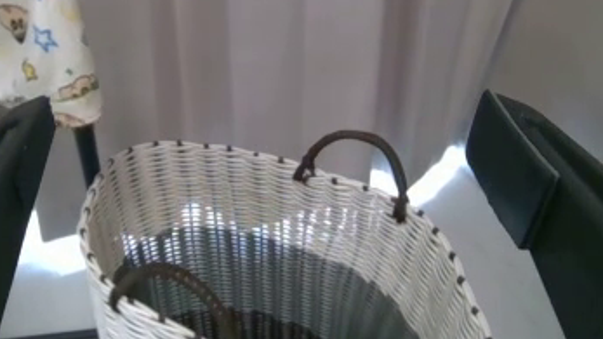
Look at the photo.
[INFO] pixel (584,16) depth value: 1157 mm
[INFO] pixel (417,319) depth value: 667 mm
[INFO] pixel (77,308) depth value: 1029 mm
